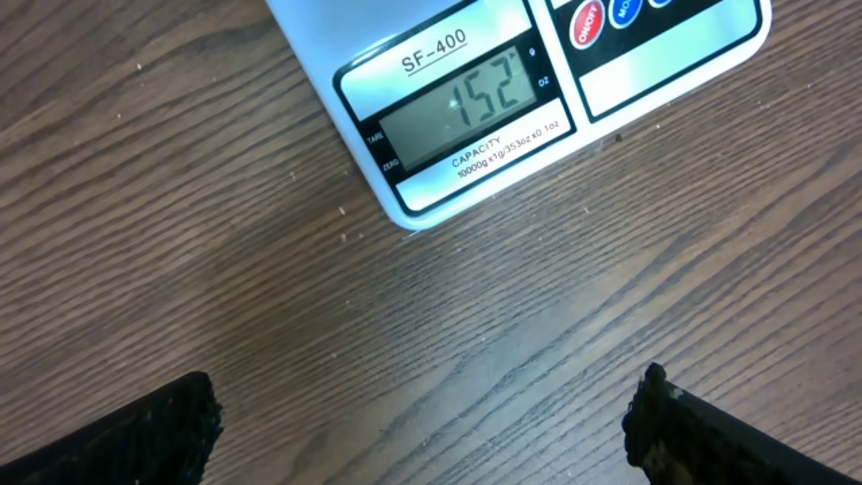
In this wrist-cam shot, is the scale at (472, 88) right of the fingers? Yes or no?
=> Yes
Would the gripper still be short of the scale after advancing 1.5 inches in the direction it points? Yes or no?
=> Yes
